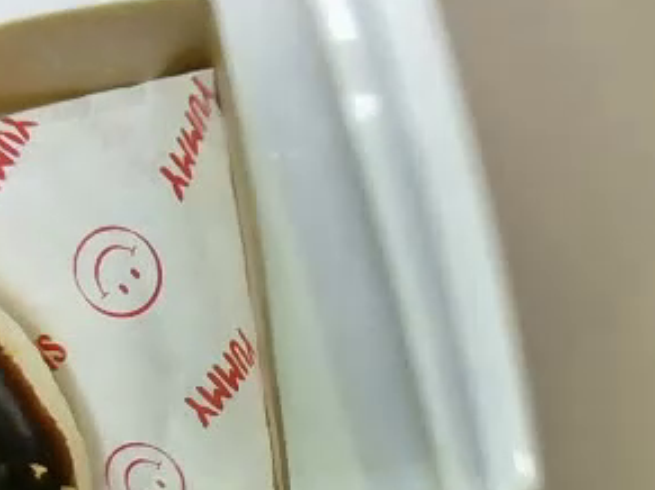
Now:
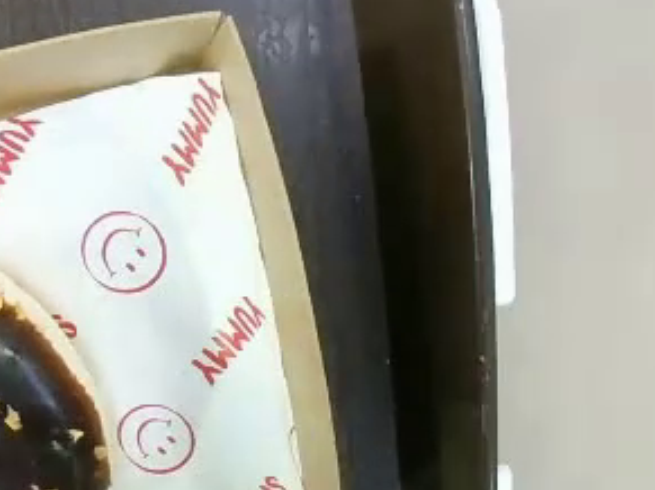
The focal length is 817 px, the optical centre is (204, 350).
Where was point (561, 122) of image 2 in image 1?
out of view
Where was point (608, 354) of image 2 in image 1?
out of view
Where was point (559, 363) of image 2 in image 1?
out of view
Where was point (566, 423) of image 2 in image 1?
out of view
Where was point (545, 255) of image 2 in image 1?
out of view
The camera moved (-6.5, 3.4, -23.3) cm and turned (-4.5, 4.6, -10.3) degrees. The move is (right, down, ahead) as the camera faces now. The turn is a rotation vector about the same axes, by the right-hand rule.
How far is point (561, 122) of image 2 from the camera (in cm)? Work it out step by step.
In image 1: out of view, so can't triangulate
Depth by eye ≈ 39.3 cm
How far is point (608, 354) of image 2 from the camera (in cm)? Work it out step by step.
In image 1: out of view, so can't triangulate
Depth by eye ≈ 44.9 cm
